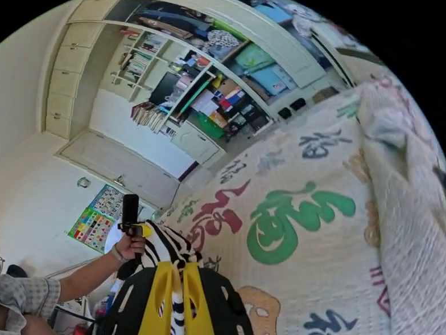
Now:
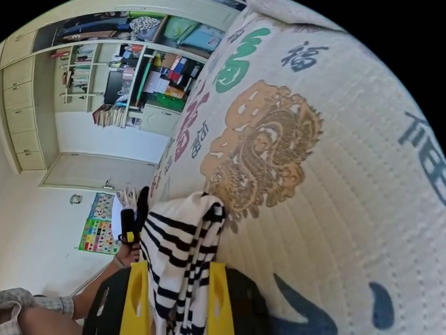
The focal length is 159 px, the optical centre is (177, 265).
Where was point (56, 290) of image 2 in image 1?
[34, 265]
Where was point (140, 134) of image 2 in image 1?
[169, 145]
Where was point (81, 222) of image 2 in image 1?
[79, 208]
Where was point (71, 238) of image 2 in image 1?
[65, 221]
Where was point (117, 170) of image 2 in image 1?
[134, 168]
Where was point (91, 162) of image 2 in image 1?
[113, 150]
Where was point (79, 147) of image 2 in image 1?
[108, 131]
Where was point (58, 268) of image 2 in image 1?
[43, 245]
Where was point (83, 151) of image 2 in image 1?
[110, 136]
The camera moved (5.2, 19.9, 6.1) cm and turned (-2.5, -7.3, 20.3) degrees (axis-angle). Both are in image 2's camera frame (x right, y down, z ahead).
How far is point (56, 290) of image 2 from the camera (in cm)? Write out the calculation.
Same point in image 1: (34, 265)
Lens distortion: too large to triangulate
Depth: about 153.1 cm
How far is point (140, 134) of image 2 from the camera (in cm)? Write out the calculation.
Same point in image 1: (169, 145)
Lens distortion: too large to triangulate
Depth: about 204.1 cm
